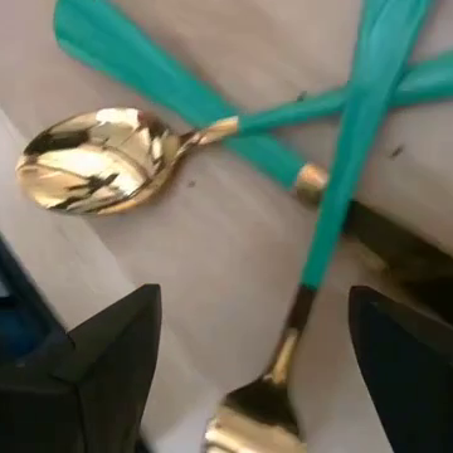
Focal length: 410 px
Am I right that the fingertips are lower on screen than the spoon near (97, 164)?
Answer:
Yes
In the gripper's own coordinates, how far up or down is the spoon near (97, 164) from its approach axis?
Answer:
3 centimeters up
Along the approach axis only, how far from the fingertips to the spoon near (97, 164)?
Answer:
Roughly 2 centimeters
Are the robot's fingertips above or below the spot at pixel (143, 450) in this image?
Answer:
Above
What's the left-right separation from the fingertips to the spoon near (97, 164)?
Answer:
5 centimeters left
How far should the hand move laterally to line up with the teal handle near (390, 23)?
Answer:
3 centimeters right
